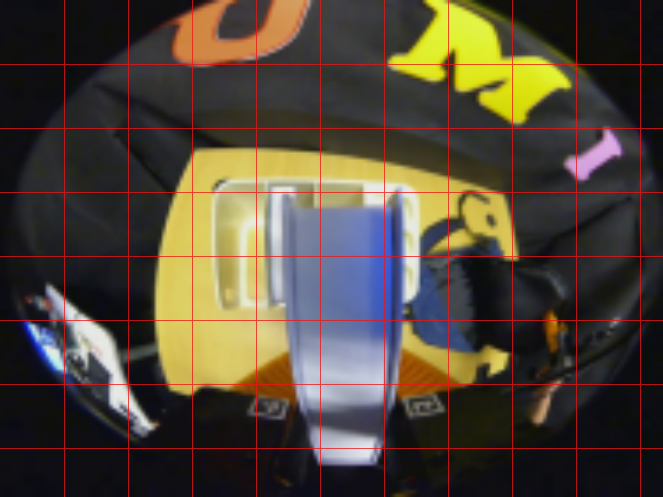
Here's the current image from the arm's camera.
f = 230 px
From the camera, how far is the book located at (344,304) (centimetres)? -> 8.4
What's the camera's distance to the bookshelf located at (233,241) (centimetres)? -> 39.6
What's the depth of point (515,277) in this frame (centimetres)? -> 35.4
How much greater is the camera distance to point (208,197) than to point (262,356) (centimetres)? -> 6.3
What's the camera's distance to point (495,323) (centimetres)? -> 40.5
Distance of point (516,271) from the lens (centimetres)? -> 35.0
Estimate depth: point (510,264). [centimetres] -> 36.9
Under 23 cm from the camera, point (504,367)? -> no
